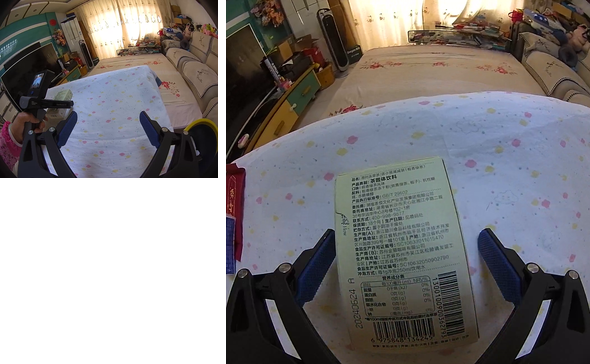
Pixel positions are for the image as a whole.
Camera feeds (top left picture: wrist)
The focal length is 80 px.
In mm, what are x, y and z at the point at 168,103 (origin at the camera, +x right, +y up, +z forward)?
(637, -146, 702)

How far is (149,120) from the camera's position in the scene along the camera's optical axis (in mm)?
85

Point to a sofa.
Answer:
(197, 68)

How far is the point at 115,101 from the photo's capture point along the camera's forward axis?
0.765ft

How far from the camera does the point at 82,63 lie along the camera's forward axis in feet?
7.66

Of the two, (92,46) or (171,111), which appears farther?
(92,46)

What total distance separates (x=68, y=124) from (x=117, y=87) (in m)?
0.21

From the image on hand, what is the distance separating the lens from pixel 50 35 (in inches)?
61.93

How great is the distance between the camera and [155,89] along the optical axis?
0.695 feet

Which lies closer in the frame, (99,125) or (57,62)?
(99,125)

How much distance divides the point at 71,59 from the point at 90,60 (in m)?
0.60

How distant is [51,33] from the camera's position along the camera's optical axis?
1553 millimetres

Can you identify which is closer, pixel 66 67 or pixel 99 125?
pixel 99 125

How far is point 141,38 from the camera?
80.79 inches

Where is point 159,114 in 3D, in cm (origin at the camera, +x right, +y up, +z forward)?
(11.6, -5.7, 16.0)

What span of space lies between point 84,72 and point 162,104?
2.31 m

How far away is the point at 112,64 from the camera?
1908 millimetres

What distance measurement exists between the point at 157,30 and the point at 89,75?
2.35 m
